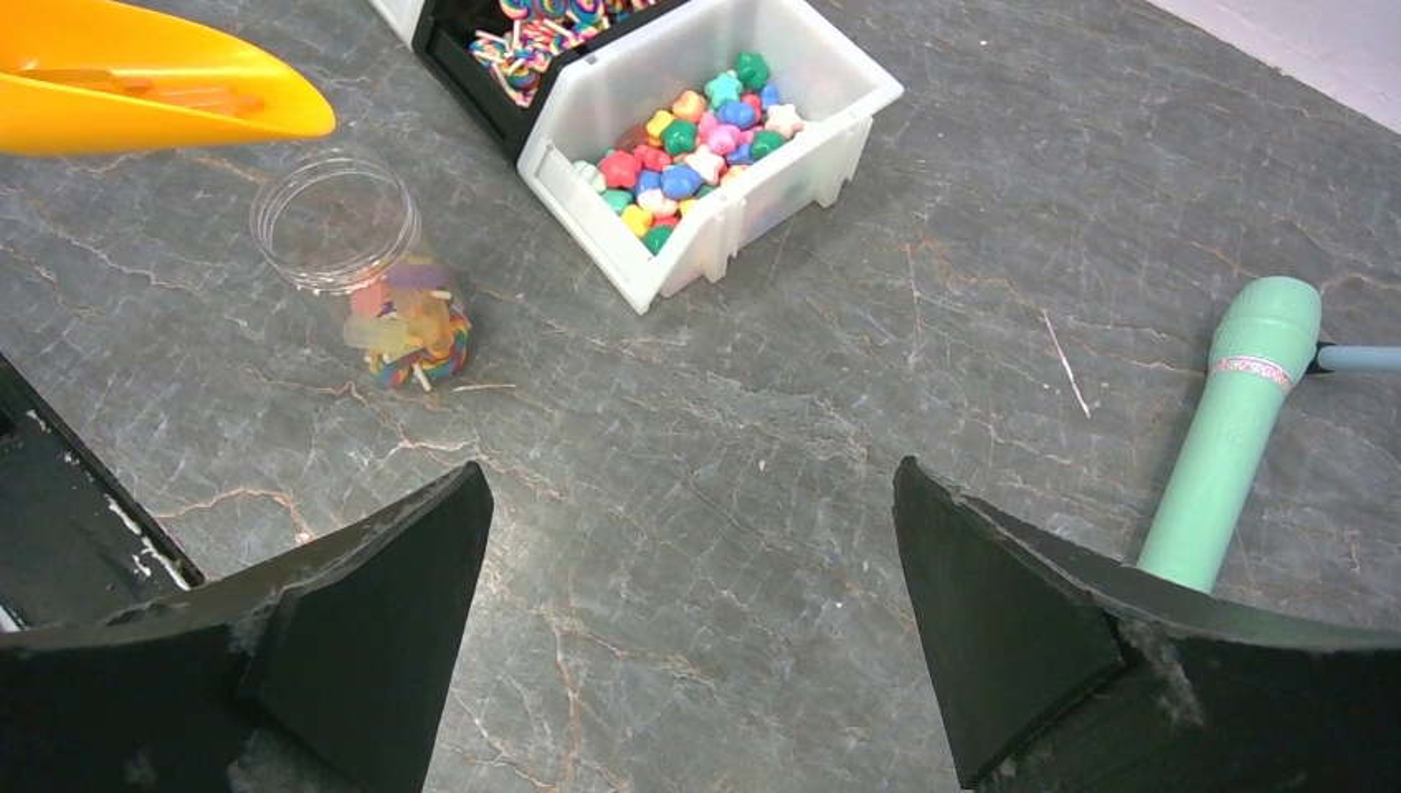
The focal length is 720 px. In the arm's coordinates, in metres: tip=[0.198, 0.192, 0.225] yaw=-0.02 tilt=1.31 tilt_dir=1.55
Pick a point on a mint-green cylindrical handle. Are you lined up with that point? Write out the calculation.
Mint-green cylindrical handle: at (1268, 334)
Where the gripper would land, going straight down: (678, 616)
Gap right in the image ≈ 0.310 m
Gap up in the image ≈ 0.141 m
Image right, in the arm's axes = (cos(yaw), sin(yaw)) = (cos(-0.02), sin(-0.02)) = (1.000, -0.020)
Image up, in the arm's axes = (-sin(yaw), cos(yaw)) = (0.020, 1.000)
Move = gap right · image right + gap up · image up = 0.310 · (1.000, -0.020) + 0.141 · (0.020, 1.000) = (0.313, 0.135) m
Goal = tip + move = (0.198, 0.192) + (0.313, 0.135) = (0.511, 0.327) m
Distance to move = √(0.313² + 0.135²) = 0.341 m
Lined up (within 0.02 m)? 0.341 ≥ 0.02, so no
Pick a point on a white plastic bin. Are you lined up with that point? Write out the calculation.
White plastic bin: at (635, 75)
Where the gripper would land, going straight down: (678, 616)
Gap right in the image ≈ -0.030 m
Gap up in the image ≈ 0.285 m
Image right, in the arm's axes = (cos(yaw), sin(yaw)) = (cos(-0.02), sin(-0.02)) = (1.000, -0.020)
Image up, in the arm's axes = (-sin(yaw), cos(yaw)) = (0.020, 1.000)
Move = gap right · image right + gap up · image up = -0.030 · (1.000, -0.020) + 0.285 · (0.020, 1.000) = (-0.024, 0.286) m
Goal = tip + move = (0.198, 0.192) + (-0.024, 0.286) = (0.174, 0.478) m
Distance to move = √((-0.024)² + 0.286²) = 0.287 m
Lined up (within 0.02 m)? 0.287 ≥ 0.02, so no
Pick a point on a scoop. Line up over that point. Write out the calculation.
Scoop: at (172, 65)
Where the gripper would land, going straight down: (678, 616)
Gap right in the image ≈ -0.179 m
Gap up in the image ≈ 0.159 m
Image right, in the arm's axes = (cos(yaw), sin(yaw)) = (cos(-0.02), sin(-0.02)) = (1.000, -0.020)
Image up, in the arm's axes = (-sin(yaw), cos(yaw)) = (0.020, 1.000)
Move = gap right · image right + gap up · image up = -0.179 · (1.000, -0.020) + 0.159 · (0.020, 1.000) = (-0.176, 0.163) m
Goal = tip + move = (0.198, 0.192) + (-0.176, 0.163) = (0.022, 0.355) m
Distance to move = √((-0.176)² + 0.163²) = 0.240 m
Lined up already (within 0.02 m)? 0.240 ≥ 0.02, so no
